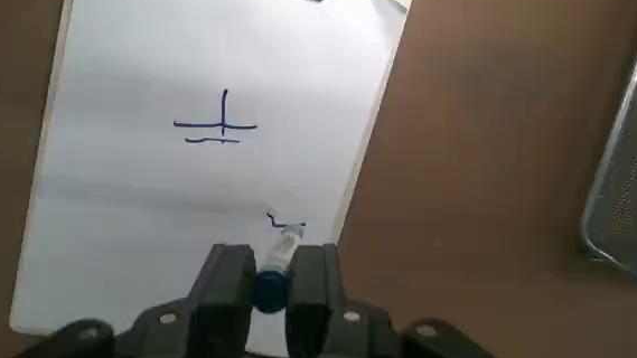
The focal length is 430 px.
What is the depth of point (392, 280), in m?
0.362
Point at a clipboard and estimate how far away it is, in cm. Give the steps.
Pixel: (115, 239)
Edges: (46, 104), (360, 161)
Size in pixels = sqrt((360 - 46)**2 + (161 - 104)**2) = 319 px
Physical size ~ 22.0 cm
Distance from the camera = focal length * physical size / size in pixels = 430 * 22.0 / 319 = 29.7 cm
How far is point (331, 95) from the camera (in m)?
0.314
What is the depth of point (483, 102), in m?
0.342
